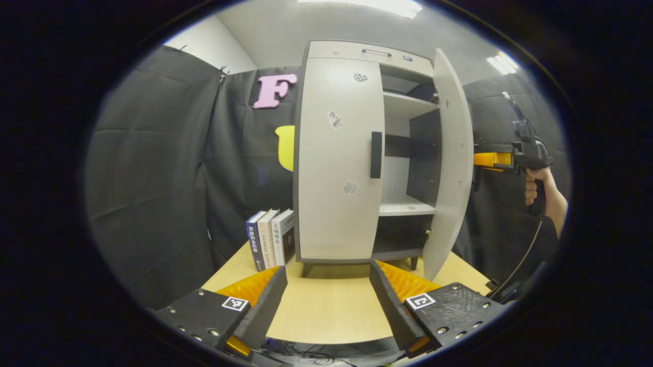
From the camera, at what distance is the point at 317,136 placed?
1.543ft

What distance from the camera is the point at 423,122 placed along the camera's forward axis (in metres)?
0.611

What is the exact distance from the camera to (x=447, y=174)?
43.9 cm

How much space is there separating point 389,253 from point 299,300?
0.394 m

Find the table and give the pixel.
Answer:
(326, 311)

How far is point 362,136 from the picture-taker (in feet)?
1.533

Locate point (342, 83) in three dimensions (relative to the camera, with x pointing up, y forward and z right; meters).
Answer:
(0.384, 0.434, 0.053)

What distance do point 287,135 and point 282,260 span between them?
761mm

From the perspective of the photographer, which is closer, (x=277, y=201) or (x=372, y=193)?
(x=372, y=193)

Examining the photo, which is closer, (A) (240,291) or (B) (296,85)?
(A) (240,291)

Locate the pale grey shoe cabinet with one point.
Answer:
(357, 53)

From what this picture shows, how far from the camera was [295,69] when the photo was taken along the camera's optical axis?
89.2cm

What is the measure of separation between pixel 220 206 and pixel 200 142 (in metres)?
0.490

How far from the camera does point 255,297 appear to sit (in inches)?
3.36

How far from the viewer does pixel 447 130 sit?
0.419 meters

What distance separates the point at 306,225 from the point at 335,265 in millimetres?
321

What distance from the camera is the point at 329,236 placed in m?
0.527

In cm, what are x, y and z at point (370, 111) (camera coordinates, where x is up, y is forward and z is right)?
(26.9, 45.2, 13.9)

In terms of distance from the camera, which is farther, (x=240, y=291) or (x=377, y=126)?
(x=377, y=126)
